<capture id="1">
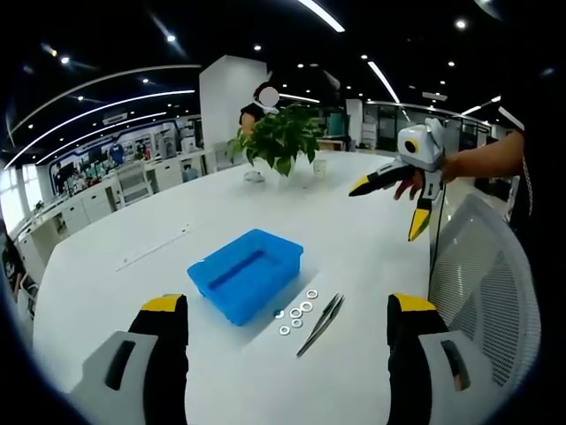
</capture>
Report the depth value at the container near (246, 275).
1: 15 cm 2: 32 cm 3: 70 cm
2: 32 cm
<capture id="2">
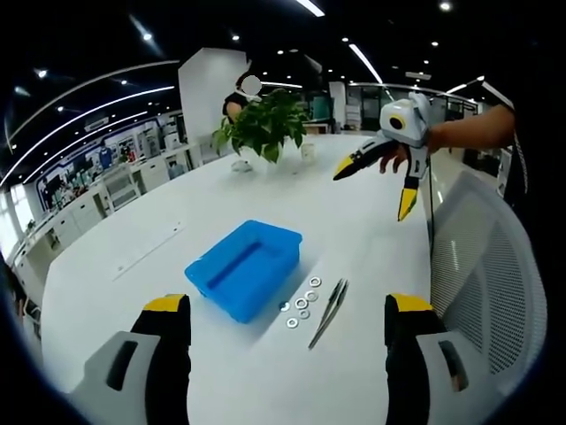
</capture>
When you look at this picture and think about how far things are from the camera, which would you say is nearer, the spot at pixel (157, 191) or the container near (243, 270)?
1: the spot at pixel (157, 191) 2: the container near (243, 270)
2: the container near (243, 270)
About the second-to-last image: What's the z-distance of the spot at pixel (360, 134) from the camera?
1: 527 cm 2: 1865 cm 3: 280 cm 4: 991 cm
1: 527 cm
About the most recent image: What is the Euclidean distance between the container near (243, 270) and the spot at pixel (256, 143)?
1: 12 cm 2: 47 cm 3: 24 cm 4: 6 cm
2: 47 cm
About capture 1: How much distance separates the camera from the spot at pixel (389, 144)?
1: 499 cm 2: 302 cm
1: 499 cm
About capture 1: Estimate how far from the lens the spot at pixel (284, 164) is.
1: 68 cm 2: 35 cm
1: 68 cm
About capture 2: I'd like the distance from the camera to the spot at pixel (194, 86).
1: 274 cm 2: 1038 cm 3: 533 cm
1: 274 cm
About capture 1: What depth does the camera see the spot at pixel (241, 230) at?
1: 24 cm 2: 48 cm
2: 48 cm
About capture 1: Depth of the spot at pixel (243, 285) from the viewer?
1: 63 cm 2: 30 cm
2: 30 cm
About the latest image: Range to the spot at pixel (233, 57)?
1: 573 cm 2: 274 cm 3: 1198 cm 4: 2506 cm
2: 274 cm
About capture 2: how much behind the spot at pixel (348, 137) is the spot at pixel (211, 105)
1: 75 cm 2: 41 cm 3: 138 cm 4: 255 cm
3: 138 cm
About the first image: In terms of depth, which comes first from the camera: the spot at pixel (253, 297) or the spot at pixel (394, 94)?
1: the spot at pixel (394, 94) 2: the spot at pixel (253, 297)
2: the spot at pixel (253, 297)
